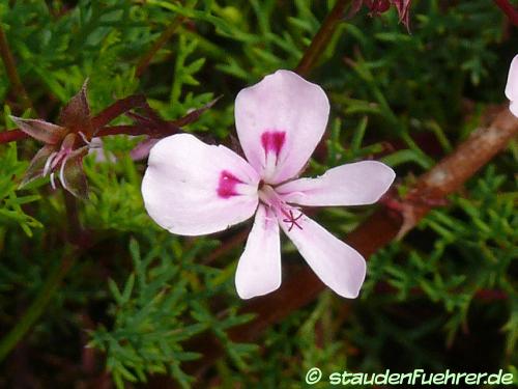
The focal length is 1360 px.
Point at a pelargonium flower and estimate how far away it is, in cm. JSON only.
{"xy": [264, 187], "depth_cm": 17.5}
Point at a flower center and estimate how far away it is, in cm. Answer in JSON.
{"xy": [280, 206], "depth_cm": 17.3}
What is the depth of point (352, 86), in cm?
24.1
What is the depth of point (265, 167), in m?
0.171
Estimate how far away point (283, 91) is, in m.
0.163
